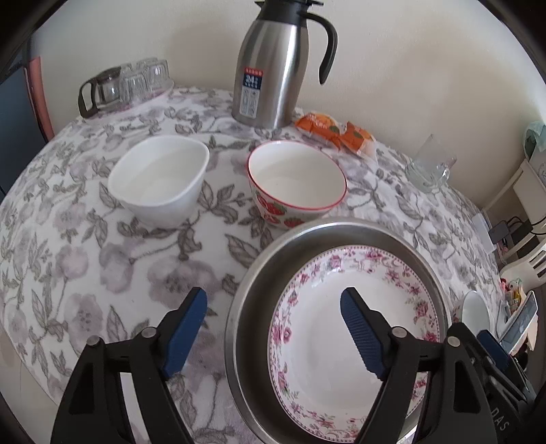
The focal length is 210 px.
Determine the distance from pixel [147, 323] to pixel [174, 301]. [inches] About 1.5 in, straight-line.
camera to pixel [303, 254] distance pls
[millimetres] 175 mm, roughly.
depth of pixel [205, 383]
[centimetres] Maybe 14.8 cm.
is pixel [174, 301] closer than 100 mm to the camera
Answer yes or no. No.
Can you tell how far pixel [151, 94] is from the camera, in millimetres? It's roughly 363 mm from the lens.
